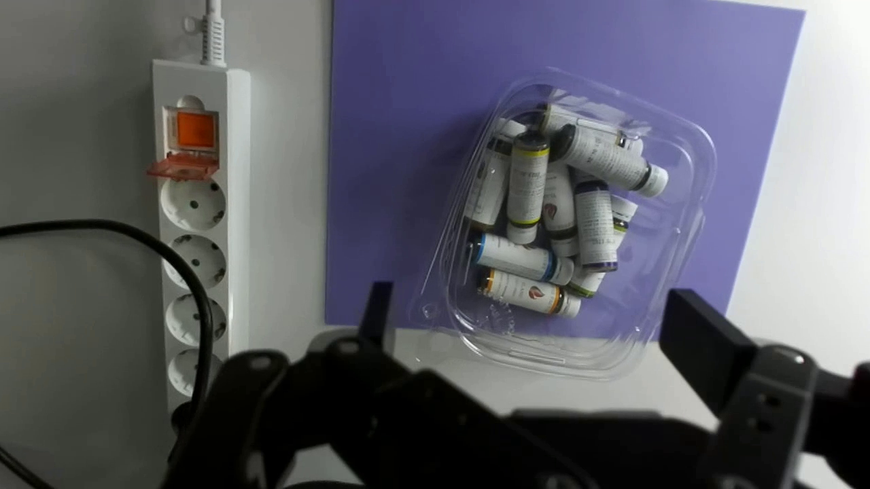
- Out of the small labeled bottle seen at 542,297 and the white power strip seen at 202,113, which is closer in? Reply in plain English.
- Between the white power strip seen at 202,113 and the small labeled bottle seen at 542,297, the nearer to the camera turns out to be the white power strip.
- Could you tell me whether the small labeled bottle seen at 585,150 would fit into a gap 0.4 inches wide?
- No.
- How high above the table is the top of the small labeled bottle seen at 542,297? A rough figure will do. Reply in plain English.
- Measured up from the table, the highest point of the small labeled bottle seen at 542,297 is at 1 inch.
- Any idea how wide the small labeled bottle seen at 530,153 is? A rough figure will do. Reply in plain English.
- The width across the small labeled bottle seen at 530,153 works out to 1 inch.
